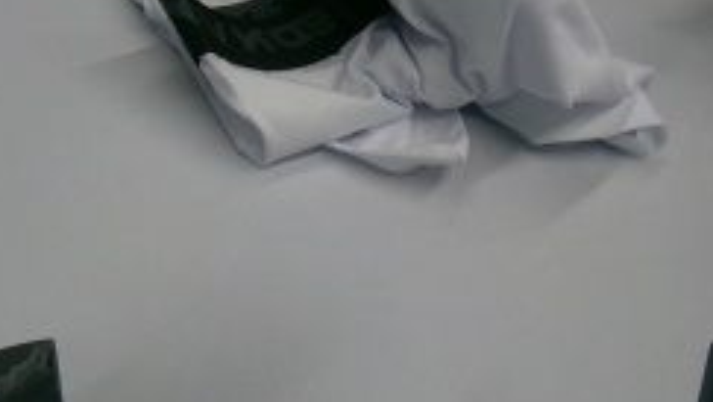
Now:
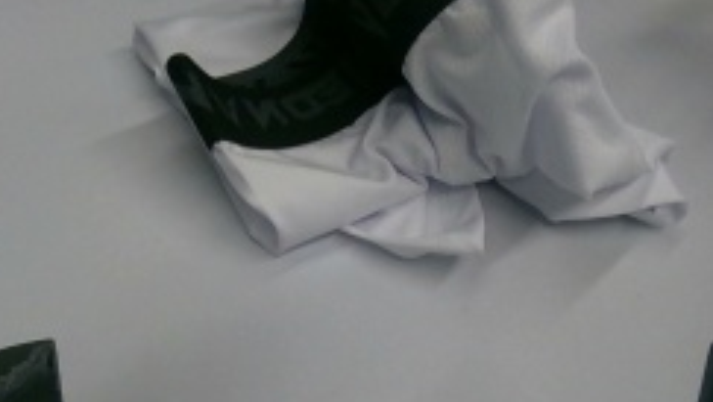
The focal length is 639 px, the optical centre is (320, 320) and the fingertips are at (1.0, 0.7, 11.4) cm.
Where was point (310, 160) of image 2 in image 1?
[297, 79]
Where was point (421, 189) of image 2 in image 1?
[406, 111]
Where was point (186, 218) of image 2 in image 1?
[174, 134]
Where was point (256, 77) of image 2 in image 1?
[244, 10]
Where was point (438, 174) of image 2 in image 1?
[423, 95]
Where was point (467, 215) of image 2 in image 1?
[452, 134]
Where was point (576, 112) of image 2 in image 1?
[555, 20]
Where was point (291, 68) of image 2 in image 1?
[279, 5]
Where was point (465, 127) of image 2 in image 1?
[447, 46]
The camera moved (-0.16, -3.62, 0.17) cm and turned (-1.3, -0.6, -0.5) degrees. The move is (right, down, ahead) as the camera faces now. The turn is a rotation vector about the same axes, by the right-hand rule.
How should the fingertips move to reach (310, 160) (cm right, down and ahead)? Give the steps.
In image 1: (297, 79)
Lens distortion: small
Corrected for the turn = (297, 79) rotated by (1.3, 0.6, 0.5) degrees = (306, 62)
Parallax in y = 62 - 160 = -98 px
Pixels from centre = 62 - 320 = -258 px
Depth = (focal length * move down - pixels from centre * move ahead) / parallax = (639 * (-3.62) - (-258) * 0.17) / (-98) = (-2313.18 - (-43.86)) / (-98) = -2269.32 / (-98) = 23.2 cm
Right of the camera = (x - centre x) * depth / focal length = (310 - 320) * 23.2 / 639 = -0.4 cm
Down from the camera = (y - centre y) * depth / focal length = (160 - 320) * 23.2 / 639 = -5.8 cm
Offset = (right, down, depth) - fingertips = (-0.4, -5.8, 23.2) - (1.0, 0.7, 11.4) = (-1.4, -6.5, 11.8) cm
If I closed now, would that point be between the fingertips? no
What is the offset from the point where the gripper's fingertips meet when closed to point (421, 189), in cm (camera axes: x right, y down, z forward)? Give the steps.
In image 1: (406, 111)
Lens distortion: small
Corrected for the turn = (406, 111) rotated by (1.3, 0.6, 0.5) degrees = (415, 95)
Parallax in y = 95 - 189 = -94 px
Pixels from centre = 95 - 320 = -225 px
Depth = (focal length * move down - pixels from centre * move ahead) / parallax = (639 * (-3.62) - (-225) * 0.17) / (-94) = (-2313.18 - (-38.25)) / (-94) = -2274.93 / (-94) = 24.2 cm
Right of the camera = (x - centre x) * depth / focal length = (421 - 320) * 24.2 / 639 = 3.8 cm
Down from the camera = (y - centre y) * depth / focal length = (189 - 320) * 24.2 / 639 = -5.0 cm
Offset = (right, down, depth) - fingertips = (3.8, -5.0, 24.2) - (1.0, 0.7, 11.4) = (2.8, -5.7, 12.8) cm
If I closed now, would that point be between the fingertips? no
